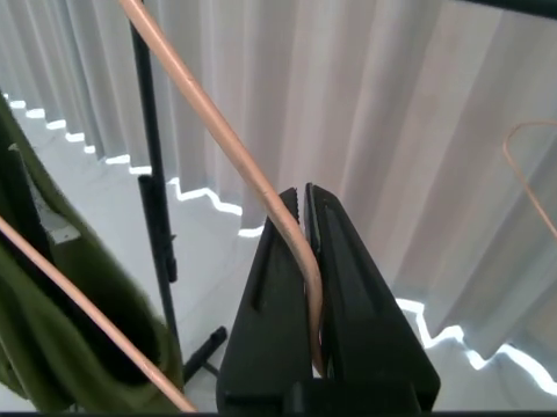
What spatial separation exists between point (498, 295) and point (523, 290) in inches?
3.27

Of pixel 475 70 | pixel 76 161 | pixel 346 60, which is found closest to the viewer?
pixel 475 70

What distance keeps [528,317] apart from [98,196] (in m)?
1.713

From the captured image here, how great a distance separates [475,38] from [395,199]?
51.3cm

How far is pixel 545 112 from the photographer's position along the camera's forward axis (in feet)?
2.830

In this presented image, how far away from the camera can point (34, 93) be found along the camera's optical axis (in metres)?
2.059

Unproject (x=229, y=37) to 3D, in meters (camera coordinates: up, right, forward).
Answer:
(0.564, -0.164, 1.233)

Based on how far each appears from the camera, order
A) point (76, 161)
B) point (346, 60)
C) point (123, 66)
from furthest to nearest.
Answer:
point (76, 161)
point (123, 66)
point (346, 60)

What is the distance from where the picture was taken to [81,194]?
1.701 m

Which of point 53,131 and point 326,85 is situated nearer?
point 326,85

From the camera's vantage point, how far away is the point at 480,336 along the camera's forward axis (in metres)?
1.235

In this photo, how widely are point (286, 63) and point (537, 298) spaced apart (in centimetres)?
100.3

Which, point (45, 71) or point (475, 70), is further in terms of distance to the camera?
point (45, 71)

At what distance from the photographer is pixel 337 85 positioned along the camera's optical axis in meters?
1.124

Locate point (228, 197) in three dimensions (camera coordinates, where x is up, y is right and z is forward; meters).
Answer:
(0.049, -0.227, 1.679)

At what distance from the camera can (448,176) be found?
1.072 meters

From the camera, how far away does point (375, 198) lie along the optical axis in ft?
4.145

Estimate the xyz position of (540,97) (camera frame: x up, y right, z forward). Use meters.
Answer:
(0.251, 0.592, 0.856)

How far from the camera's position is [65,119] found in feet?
6.643

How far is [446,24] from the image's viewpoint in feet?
2.933

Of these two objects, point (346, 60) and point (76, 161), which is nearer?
point (346, 60)

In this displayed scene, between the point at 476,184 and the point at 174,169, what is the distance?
1255 mm

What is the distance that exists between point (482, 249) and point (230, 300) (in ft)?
2.742
